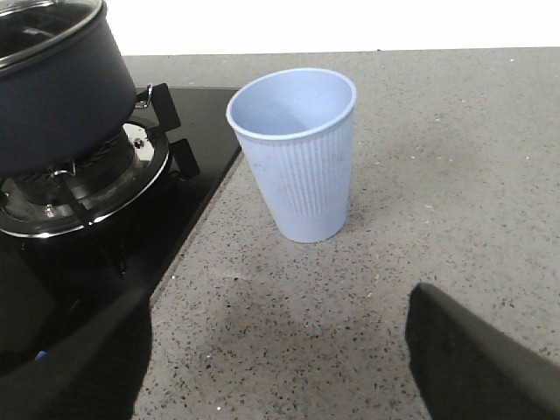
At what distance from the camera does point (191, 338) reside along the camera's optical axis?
28.0 centimetres

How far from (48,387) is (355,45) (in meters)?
0.534

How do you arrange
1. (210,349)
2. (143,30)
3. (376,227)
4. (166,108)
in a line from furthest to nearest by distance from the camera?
(143,30) → (166,108) → (376,227) → (210,349)

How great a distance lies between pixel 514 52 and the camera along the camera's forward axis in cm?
47.0

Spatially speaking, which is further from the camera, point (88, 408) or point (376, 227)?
point (376, 227)

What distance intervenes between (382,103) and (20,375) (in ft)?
1.378

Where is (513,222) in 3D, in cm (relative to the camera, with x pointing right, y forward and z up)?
(16.2, 30.5, -1.5)

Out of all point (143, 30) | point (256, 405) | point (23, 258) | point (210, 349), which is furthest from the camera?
point (143, 30)

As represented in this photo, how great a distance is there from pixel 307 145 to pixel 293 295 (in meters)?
0.106

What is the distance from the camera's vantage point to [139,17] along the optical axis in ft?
1.994

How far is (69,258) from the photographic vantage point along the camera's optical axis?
34.7 centimetres

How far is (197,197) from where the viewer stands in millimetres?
377

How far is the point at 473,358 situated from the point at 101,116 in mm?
332

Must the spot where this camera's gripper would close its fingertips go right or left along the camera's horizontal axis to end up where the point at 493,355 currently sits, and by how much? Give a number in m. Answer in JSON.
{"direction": "right", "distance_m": 0.037}

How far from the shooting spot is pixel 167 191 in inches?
15.37

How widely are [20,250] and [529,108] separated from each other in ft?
1.528

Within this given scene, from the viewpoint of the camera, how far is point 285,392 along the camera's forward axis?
9.62 inches

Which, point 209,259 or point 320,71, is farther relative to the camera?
point 209,259

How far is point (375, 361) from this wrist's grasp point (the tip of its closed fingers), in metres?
0.154

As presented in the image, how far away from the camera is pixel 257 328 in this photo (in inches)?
10.88

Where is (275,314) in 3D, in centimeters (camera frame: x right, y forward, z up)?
(-0.5, 28.2, -7.5)

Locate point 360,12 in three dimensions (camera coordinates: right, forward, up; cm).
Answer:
(9.0, 50.8, 22.2)

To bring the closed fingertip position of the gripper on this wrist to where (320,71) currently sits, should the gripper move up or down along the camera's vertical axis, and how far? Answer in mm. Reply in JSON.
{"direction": "up", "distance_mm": 119}

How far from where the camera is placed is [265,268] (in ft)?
1.021

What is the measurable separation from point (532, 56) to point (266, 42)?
12.35 inches

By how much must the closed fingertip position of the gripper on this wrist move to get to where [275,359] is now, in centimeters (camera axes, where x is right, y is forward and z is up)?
(-0.6, 14.2, -6.4)

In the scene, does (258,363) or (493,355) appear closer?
(493,355)
